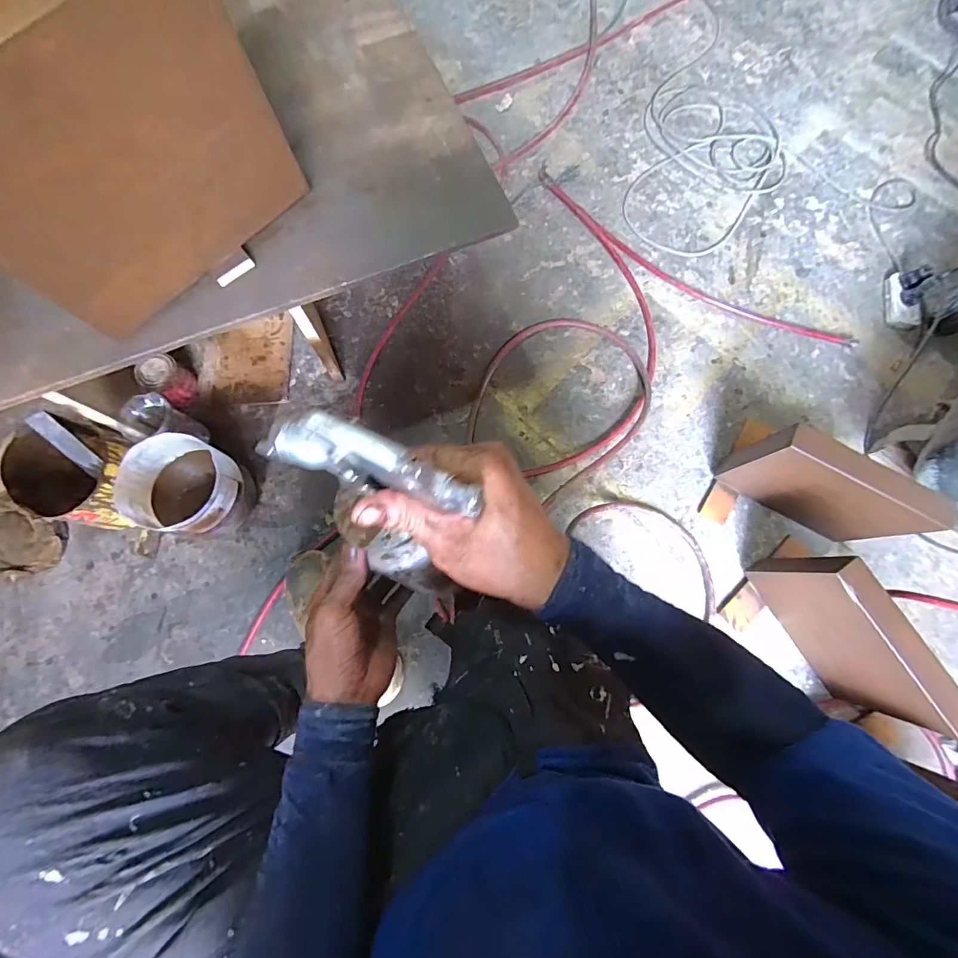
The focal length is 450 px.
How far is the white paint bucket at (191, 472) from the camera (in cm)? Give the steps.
Edge pixels: (112, 485), (247, 485)
Actual span ≈ 22.5 cm
Span in pixels = 247 - 112 = 135 px
Depth = focal length * actual span / span in pixels = 450 * 22.5 / 135 = 75.0 cm
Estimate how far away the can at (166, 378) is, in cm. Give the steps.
Edge pixels: (140, 360), (195, 401)
Actual span ≈ 12.3 cm
Span in pixels = sqrt((195 - 140)^2 + (401 - 360)^2) = 69 px
Depth = focal length * actual span / span in pixels = 450 * 12.3 / 69 = 80.2 cm
